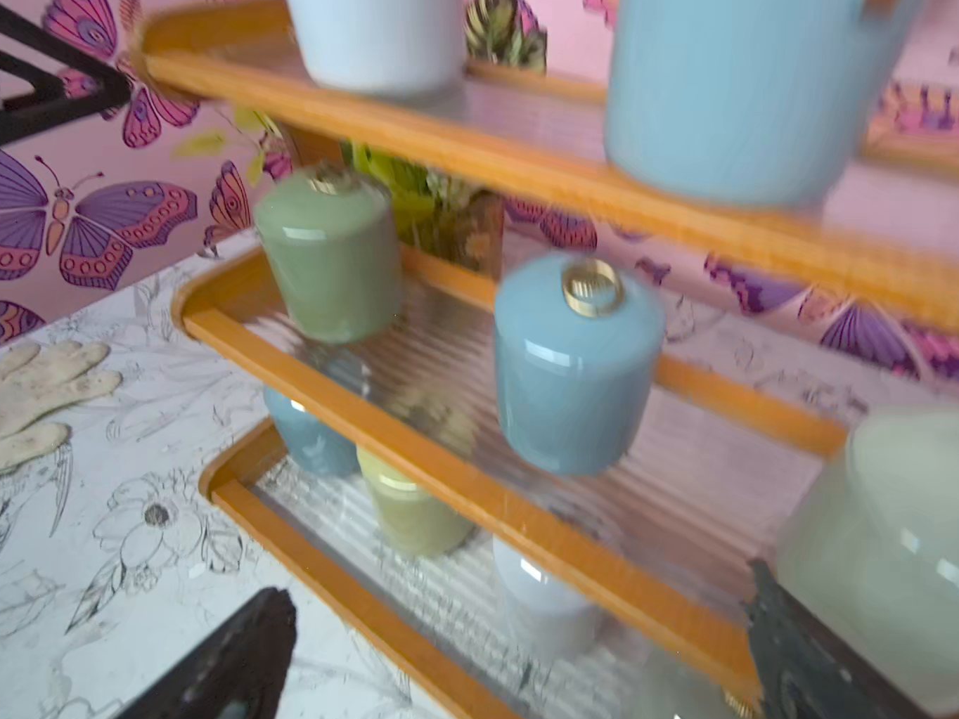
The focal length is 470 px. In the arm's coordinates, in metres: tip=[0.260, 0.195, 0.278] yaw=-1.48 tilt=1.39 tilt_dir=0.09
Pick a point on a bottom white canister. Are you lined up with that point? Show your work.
Bottom white canister: at (541, 603)
Where the gripper would land if lowered straight down: below the picture
Offset right in the picture ≈ 0.014 m
Offset up in the picture ≈ 0.080 m
Picture right, in the arm's axes = (cos(yaw), sin(yaw)) = (cos(-1.48), sin(-1.48)) = (0.091, -0.996)
Picture up, in the arm's axes = (-sin(yaw), cos(yaw)) = (0.996, 0.091)
Move = offset right × picture right + offset up × picture up = 0.014 × (0.091, -0.996) + 0.080 × (0.996, 0.091) = (0.081, -0.007) m
Target = tip + move = (0.260, 0.195) + (0.081, -0.007) = (0.341, 0.188) m
Length of the move = √(0.081² + (-0.007)²) = 0.081 m
Lined up (within 0.02 m)? 0.081 ≥ 0.02, so no
